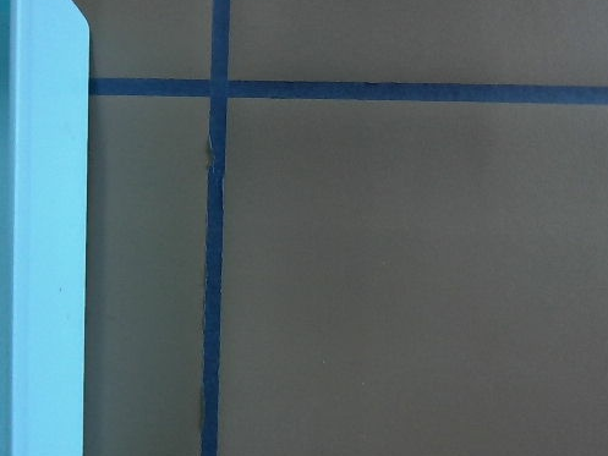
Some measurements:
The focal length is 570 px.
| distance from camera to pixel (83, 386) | 34.0 cm |
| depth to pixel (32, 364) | 24.6 cm |
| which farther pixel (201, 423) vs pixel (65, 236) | Pixel (201, 423) |
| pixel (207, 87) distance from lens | 33.6 cm |
